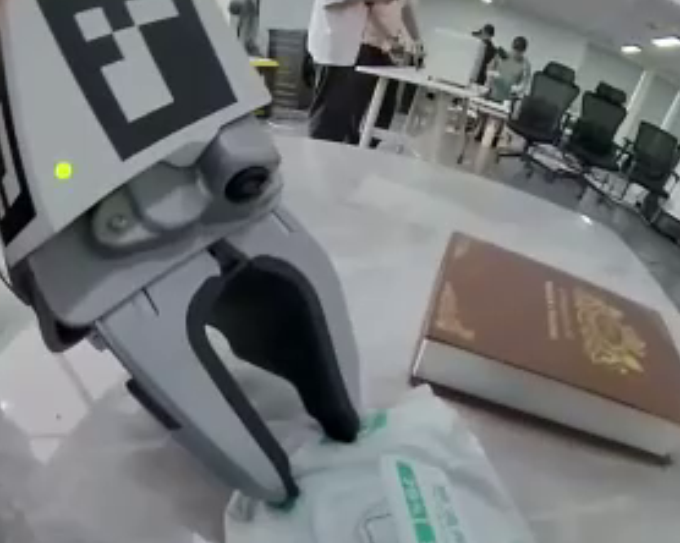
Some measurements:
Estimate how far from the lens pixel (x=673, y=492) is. 0.168 m
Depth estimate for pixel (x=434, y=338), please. 0.210 m
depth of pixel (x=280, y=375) 0.190 m
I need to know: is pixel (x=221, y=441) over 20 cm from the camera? No
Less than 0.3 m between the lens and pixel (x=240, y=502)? Yes
